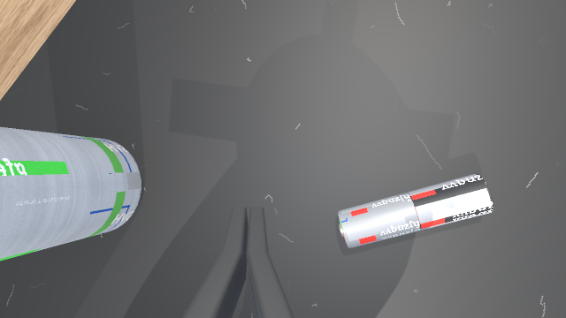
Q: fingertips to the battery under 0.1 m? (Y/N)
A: Y
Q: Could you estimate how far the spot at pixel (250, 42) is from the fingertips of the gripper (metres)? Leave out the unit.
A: 0.110
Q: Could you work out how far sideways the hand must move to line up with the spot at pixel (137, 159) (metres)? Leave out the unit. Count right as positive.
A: -0.071
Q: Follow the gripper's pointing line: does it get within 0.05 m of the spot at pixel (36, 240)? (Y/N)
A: N
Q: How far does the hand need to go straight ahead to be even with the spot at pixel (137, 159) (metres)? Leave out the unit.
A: 0.072
